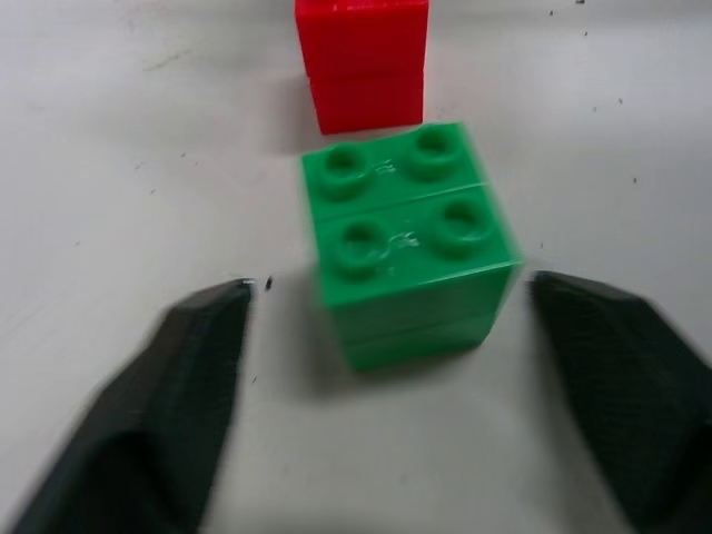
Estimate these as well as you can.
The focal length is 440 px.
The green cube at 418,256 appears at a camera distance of 75 millimeters.
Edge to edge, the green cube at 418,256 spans 33 millimeters.
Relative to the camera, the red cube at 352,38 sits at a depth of 102 millimeters.
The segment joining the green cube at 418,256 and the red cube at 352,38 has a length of 60 millimeters.
